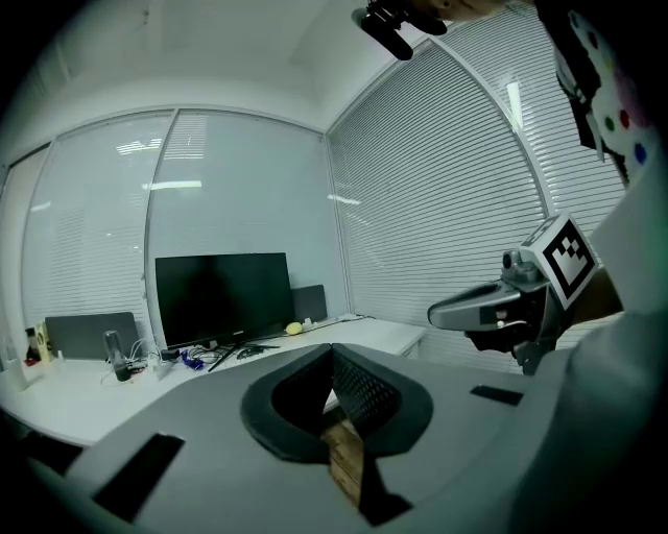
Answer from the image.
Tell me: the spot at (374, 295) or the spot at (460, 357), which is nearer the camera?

The spot at (460, 357)

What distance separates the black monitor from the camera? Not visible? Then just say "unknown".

About 59.2 cm

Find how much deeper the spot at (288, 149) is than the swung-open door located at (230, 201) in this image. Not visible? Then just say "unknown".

unknown

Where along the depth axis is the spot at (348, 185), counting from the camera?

About 108.1 cm

